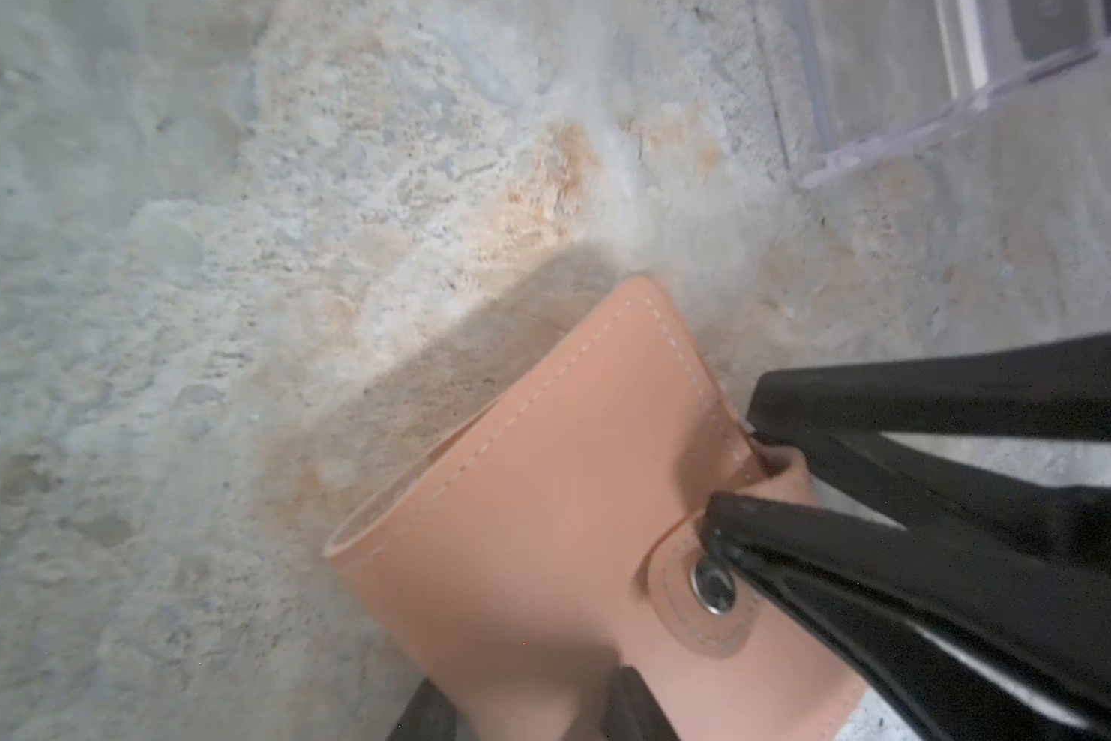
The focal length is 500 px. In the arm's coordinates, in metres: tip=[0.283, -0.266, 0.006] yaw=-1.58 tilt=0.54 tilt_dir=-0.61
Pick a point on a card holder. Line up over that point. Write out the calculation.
Card holder: at (534, 509)
Going straight down, the gripper lands at: (527, 691)
Offset right in the picture: about -0.001 m
Offset up in the picture: about 0.034 m
Picture right, in the arm's axes = (cos(yaw), sin(yaw)) = (cos(-1.58), sin(-1.58)) = (-0.009, -1.000)
Picture up, in the arm's axes = (-sin(yaw), cos(yaw)) = (1.000, -0.009)
Move = offset right * picture right + offset up * picture up = -0.001 * (-0.009, -1.000) + 0.034 * (1.000, -0.009) = (0.034, 0.001) m
Goal = tip + move = (0.283, -0.266) + (0.034, 0.001) = (0.317, -0.265) m
Length of the move = sqrt(0.034^2 + 0.001^2) = 0.034 m
Lined up already (within 0.02 m)? 0.034 >= 0.02, so no
